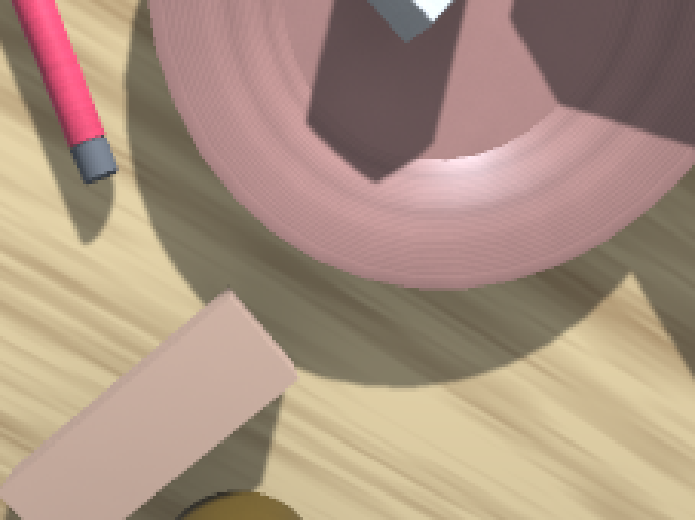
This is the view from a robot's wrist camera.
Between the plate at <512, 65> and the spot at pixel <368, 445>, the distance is 12.6 centimeters.
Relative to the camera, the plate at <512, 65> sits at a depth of 23.6 centimeters.
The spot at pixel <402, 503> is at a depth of 25.1 centimeters.
